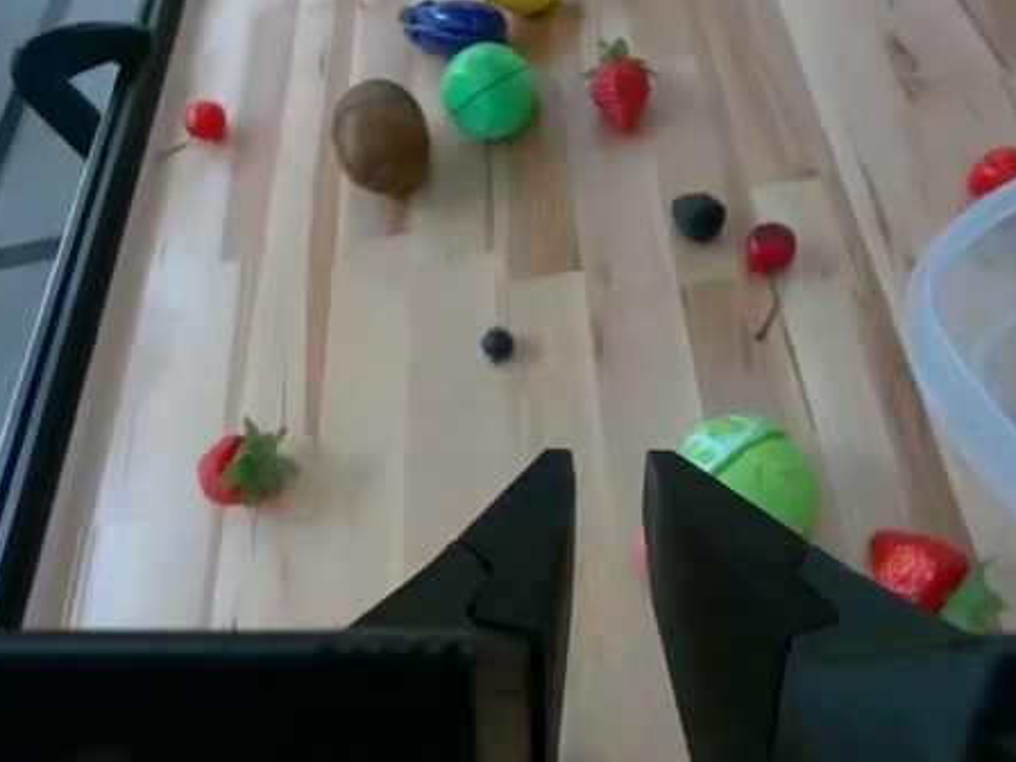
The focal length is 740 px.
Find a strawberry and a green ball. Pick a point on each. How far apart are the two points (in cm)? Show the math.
Strawberry: at (622, 73), depth ≈ 38.0 cm
Green ball: at (486, 73), depth ≈ 38.1 cm
Gap across the image ≈ 7.1 cm
Depth gap = 38.1 - 38.0 = 0.1 cm
Total distance = √(gap across the image² + depth gap²) = √(7.1² + 0.1²) = 7.1 cm
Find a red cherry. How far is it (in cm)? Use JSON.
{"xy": [1005, 164], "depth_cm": 32.9}
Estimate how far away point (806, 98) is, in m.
0.39
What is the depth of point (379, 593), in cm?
30.4
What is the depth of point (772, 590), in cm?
6.5
